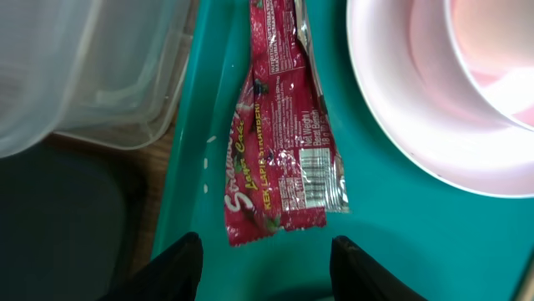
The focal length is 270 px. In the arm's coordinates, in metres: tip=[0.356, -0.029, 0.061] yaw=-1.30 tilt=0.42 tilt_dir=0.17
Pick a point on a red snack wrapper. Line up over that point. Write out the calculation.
Red snack wrapper: pixel (284, 171)
Going straight down, the gripper lands at: (262, 211)
Gap right in the image ~ 0.013 m
Gap up in the image ~ 0.020 m
Image right, in the arm's axes = (cos(yaw), sin(yaw)) = (cos(-1.30), sin(-1.30)) = (0.267, -0.964)
Image up, in the arm's axes = (-sin(yaw), cos(yaw)) = (0.964, 0.267)
Move = gap right * image right + gap up * image up = 0.013 * (0.267, -0.964) + 0.020 * (0.964, 0.267) = (0.023, -0.007) m
New position = tip + move = (0.356, -0.029) + (0.023, -0.007) = (0.379, -0.036) m
Length of the move = sqrt(0.023**2 + (-0.007)**2) = 0.024 m
Already lined up (within 0.02 m)? 0.024 >= 0.02, so no
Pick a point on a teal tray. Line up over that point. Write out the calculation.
Teal tray: pixel (449, 237)
Going straight down, the gripper lands at: (262, 211)
Gap right in the image ~ 0.117 m
Gap up in the image ~ -0.022 m
Image right, in the arm's axes = (cos(yaw), sin(yaw)) = (cos(-1.30), sin(-1.30)) = (0.267, -0.964)
Image up, in the arm's axes = (-sin(yaw), cos(yaw)) = (0.964, 0.267)
Move = gap right * image right + gap up * image up = 0.117 * (0.267, -0.964) + (-0.022) * (0.964, 0.267) = (0.010, -0.119) m
New position = tip + move = (0.356, -0.029) + (0.010, -0.119) = (0.366, -0.148) m
Length of the move = sqrt(0.010**2 + (-0.119)**2) = 0.119 m
Already lined up (within 0.02 m)? 0.119 >= 0.02, so no
